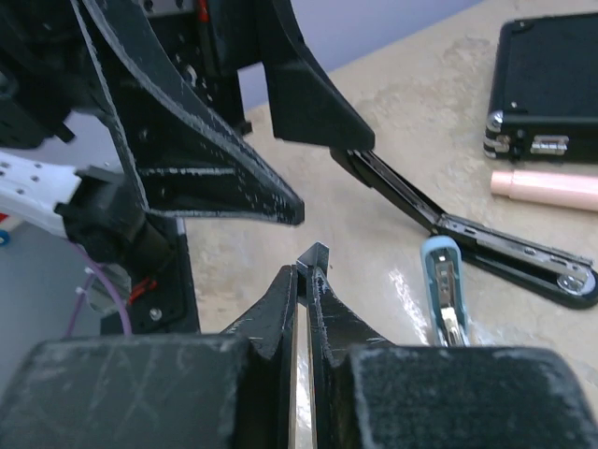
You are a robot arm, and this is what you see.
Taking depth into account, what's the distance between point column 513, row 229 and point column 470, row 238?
6.1 centimeters.
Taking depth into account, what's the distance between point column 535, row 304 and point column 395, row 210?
17.4 centimeters.
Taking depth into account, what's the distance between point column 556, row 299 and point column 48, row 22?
42.7 centimeters.
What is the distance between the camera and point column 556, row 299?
33.0 centimeters.
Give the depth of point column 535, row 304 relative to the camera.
33.8 centimeters.
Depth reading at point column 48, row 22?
19.6 centimeters.
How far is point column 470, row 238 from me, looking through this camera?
36.2 centimeters.
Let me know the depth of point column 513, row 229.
38.4 centimeters.
